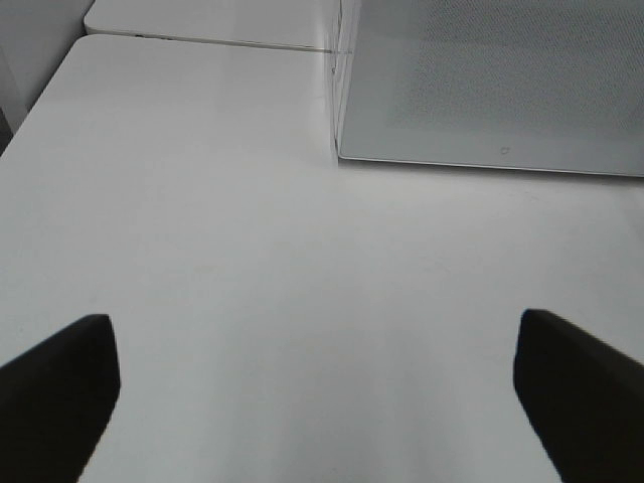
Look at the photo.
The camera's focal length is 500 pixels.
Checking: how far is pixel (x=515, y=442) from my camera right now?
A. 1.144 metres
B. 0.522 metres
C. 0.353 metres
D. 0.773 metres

C. 0.353 metres

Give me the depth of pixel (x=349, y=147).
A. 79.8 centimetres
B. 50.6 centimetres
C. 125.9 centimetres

B. 50.6 centimetres

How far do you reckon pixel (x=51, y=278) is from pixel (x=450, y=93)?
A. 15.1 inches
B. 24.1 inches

A. 15.1 inches

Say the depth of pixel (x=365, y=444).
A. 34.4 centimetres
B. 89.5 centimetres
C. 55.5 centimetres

A. 34.4 centimetres

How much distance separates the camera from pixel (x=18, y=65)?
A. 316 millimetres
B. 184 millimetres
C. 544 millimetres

C. 544 millimetres

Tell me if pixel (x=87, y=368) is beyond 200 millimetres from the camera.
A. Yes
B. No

B. No

